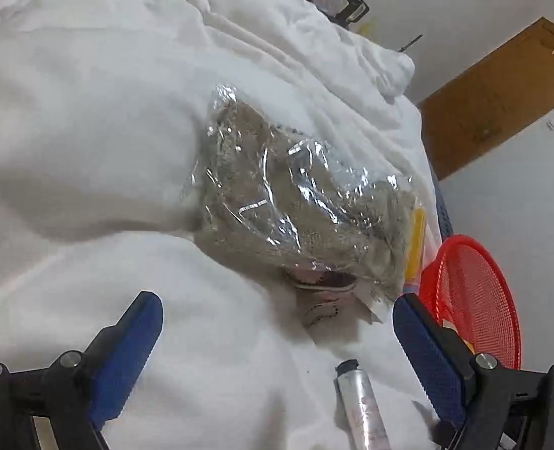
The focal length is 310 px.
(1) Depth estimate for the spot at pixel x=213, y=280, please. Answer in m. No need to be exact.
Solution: I'd say 0.16 meters.
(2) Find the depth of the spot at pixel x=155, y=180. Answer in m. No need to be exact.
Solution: The depth is 0.14 meters.
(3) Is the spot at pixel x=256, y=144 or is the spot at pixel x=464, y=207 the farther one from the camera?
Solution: The farther one is the spot at pixel x=464, y=207.
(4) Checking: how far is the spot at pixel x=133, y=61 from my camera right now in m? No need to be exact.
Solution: The depth is 0.13 meters.
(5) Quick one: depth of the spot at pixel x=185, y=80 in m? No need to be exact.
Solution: 0.15 meters or so.
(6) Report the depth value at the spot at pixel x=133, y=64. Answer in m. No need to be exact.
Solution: 0.13 meters from the camera.
